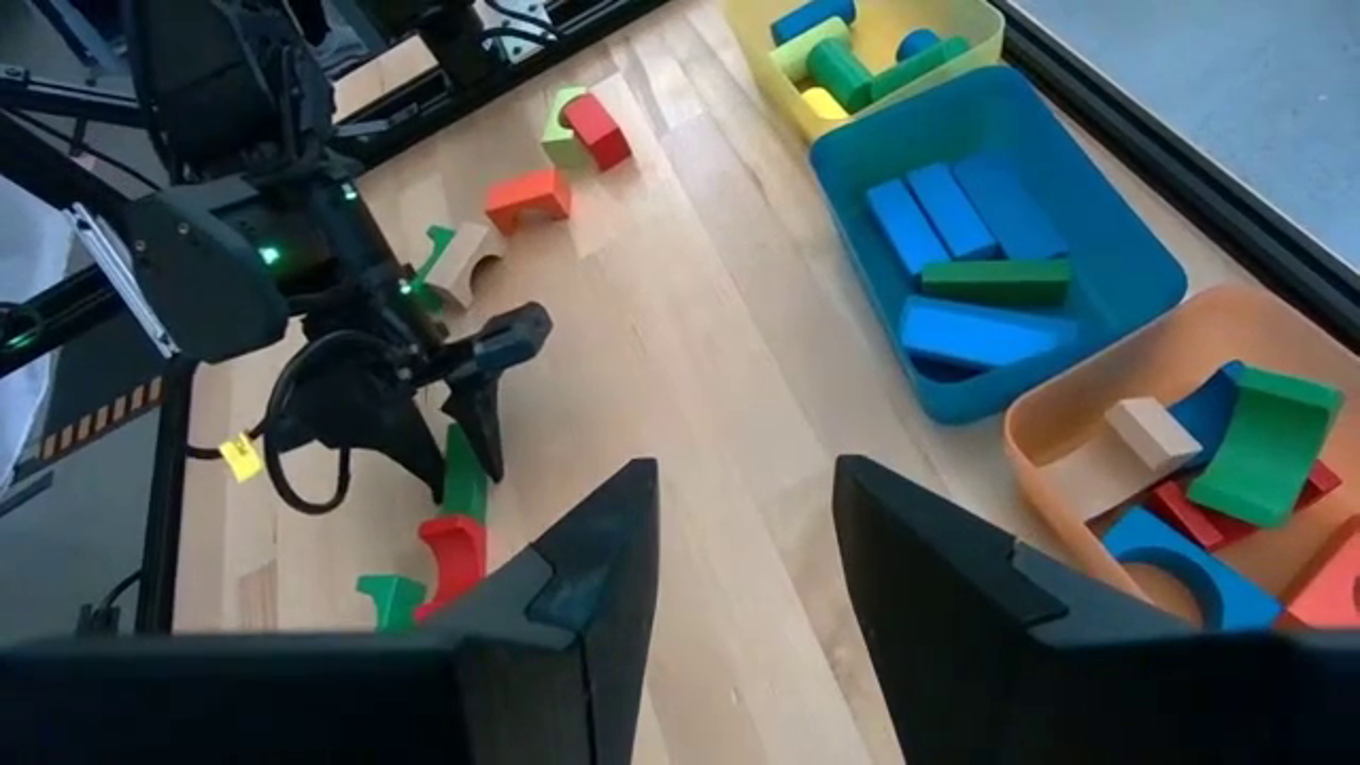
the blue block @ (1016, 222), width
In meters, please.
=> 0.031 meters
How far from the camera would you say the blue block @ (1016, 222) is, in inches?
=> It's about 15.7 inches away.
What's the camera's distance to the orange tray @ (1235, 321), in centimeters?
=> The depth is 30.1 centimeters.
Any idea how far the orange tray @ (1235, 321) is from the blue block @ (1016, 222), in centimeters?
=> 12.8 centimeters or so.
